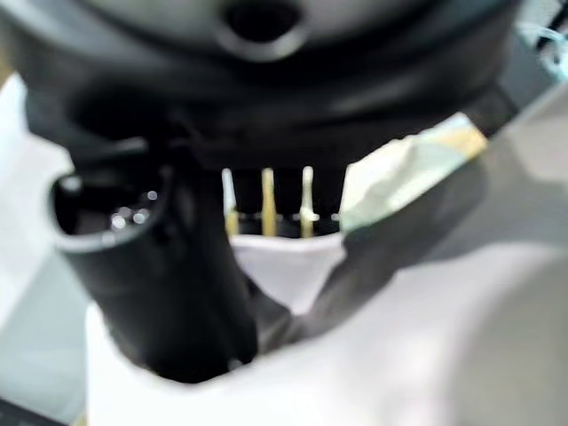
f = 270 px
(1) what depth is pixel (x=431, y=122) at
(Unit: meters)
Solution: approx. 0.057m
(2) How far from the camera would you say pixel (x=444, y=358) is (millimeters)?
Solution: approx. 61mm
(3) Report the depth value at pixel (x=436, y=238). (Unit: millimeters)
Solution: approx. 85mm
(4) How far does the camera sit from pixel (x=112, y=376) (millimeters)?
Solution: approx. 70mm
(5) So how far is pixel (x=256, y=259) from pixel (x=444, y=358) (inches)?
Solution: approx. 2.4in
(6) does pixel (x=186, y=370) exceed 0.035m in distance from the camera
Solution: yes
